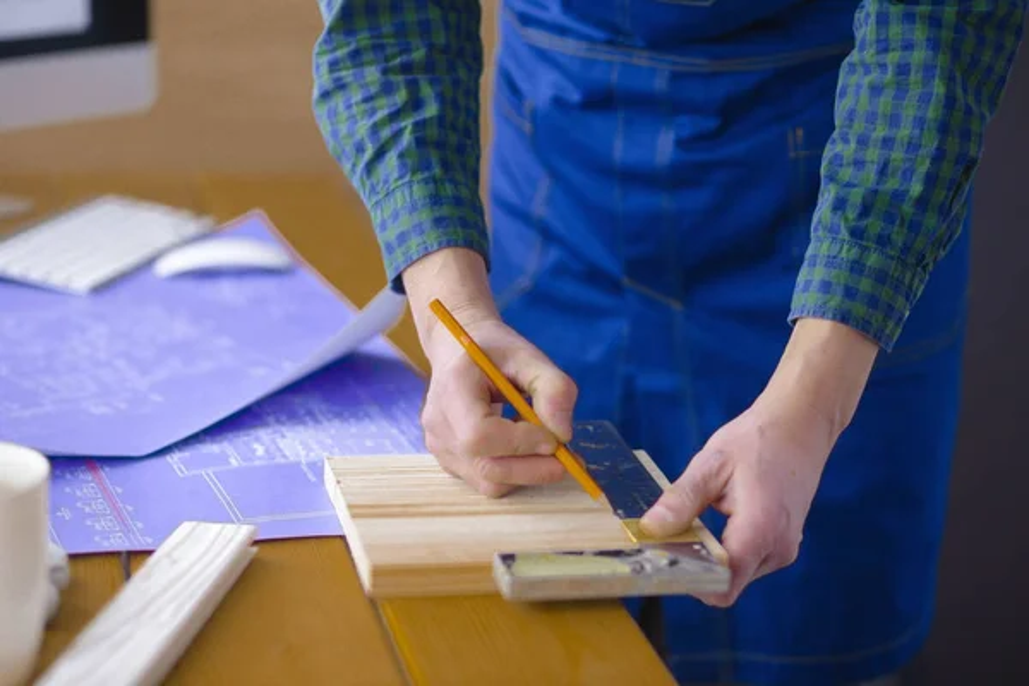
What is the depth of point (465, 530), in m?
1.532
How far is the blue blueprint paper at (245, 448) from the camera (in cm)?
164.9
